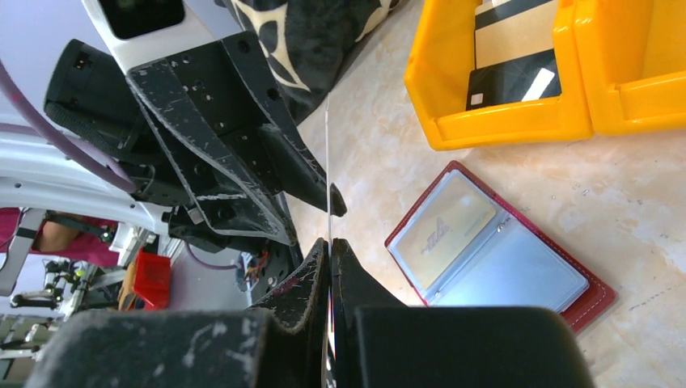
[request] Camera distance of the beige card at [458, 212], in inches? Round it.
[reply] 11
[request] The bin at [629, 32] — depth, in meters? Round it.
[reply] 0.20
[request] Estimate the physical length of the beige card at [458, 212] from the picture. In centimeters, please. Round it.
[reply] 9
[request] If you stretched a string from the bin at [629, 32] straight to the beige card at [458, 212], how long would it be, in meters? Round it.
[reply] 0.15
